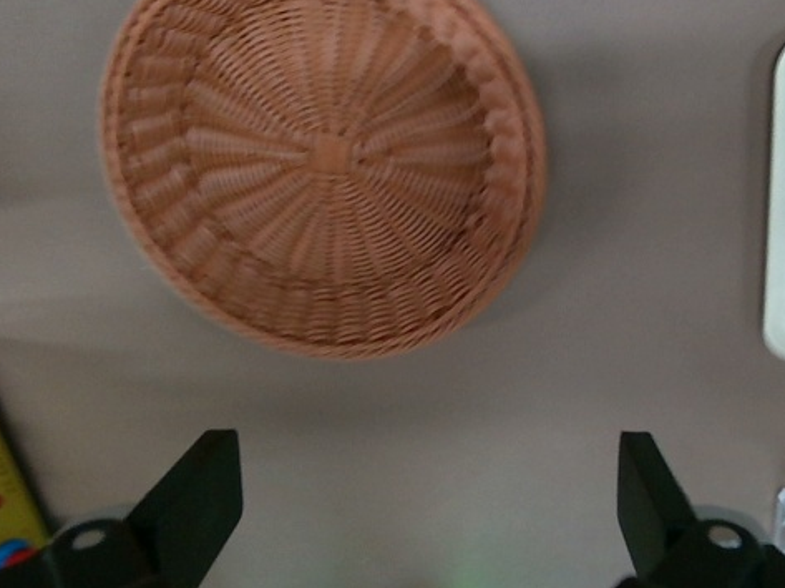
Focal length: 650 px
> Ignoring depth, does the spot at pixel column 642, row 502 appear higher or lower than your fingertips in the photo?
lower
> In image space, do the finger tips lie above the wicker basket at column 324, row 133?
no
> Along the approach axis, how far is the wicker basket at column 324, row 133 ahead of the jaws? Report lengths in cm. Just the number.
30.7
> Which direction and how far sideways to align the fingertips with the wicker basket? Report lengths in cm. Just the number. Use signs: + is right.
-9.8
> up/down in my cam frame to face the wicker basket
up
